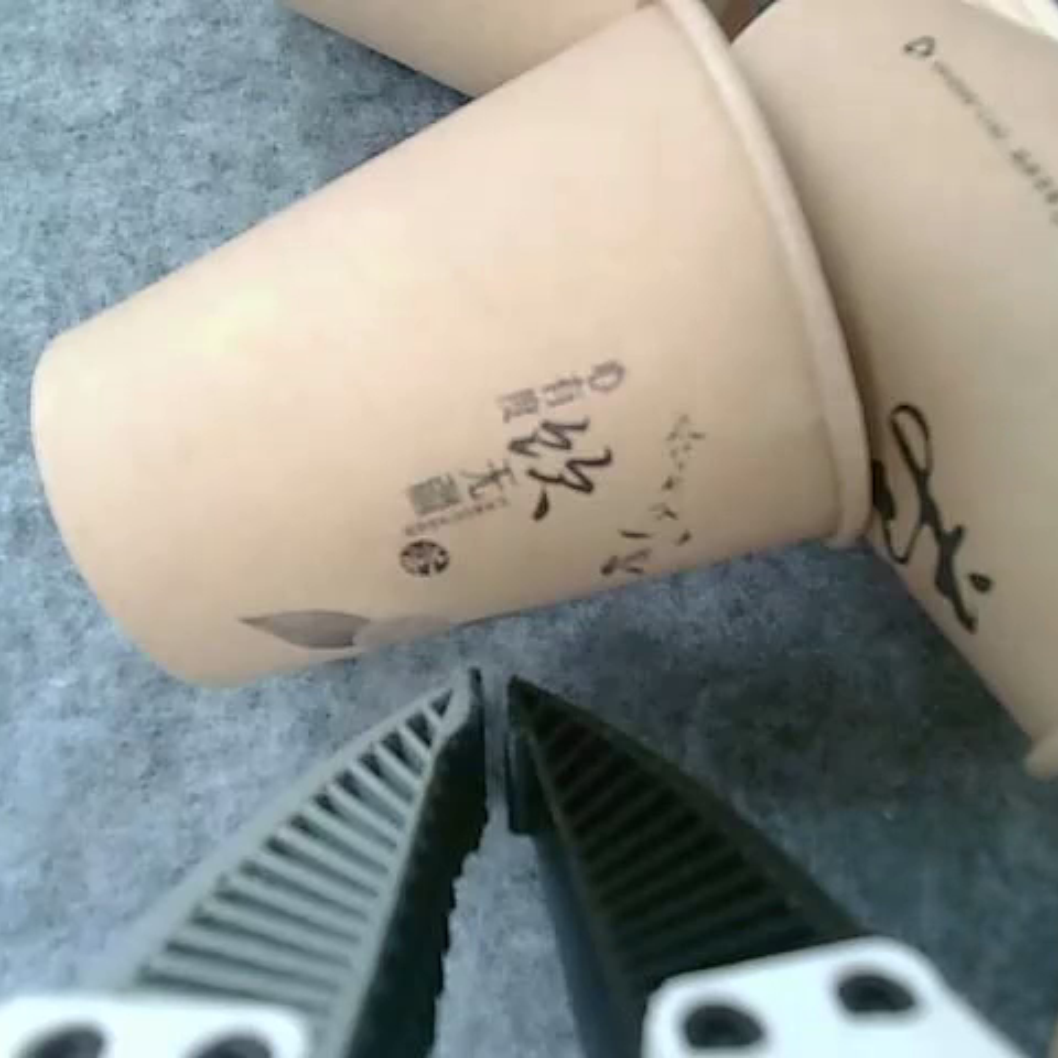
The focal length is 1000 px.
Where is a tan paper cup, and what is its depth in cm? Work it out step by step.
Position in the image: (530, 364)
Edges: (51, 498), (813, 252)
Apparent size = √((813 − 51)² + (498 − 252)²) = 801 px
True size ≈ 9.0 cm
Distance from the camera = focal length × true size / apparent size = 1000 × 9.0 / 801 = 11.2 cm
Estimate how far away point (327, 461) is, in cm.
11.1
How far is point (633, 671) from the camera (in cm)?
15.3
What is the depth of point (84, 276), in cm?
17.0
